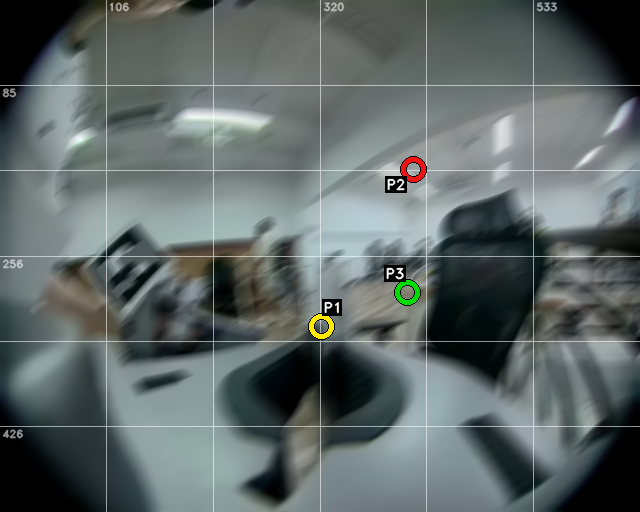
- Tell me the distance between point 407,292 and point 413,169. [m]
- 4.79 m
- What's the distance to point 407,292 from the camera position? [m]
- 0.79 m
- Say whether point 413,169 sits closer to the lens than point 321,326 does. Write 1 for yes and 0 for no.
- 0
